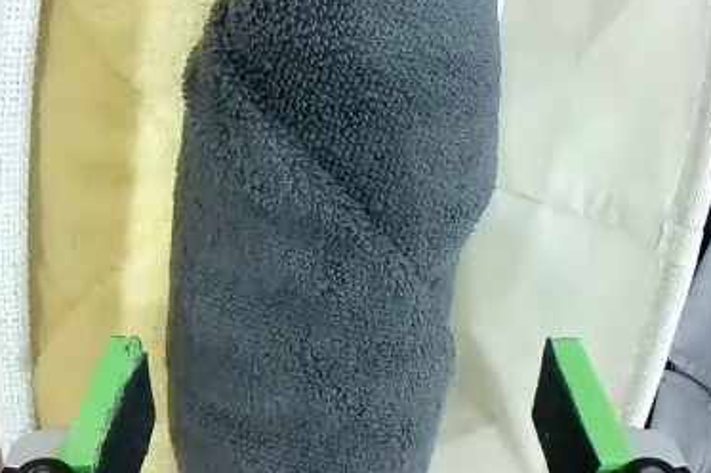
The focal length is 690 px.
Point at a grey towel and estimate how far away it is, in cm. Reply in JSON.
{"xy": [338, 212], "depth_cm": 15.6}
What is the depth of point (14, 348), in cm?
13.3
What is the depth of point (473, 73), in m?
0.16
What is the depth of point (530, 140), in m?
0.30
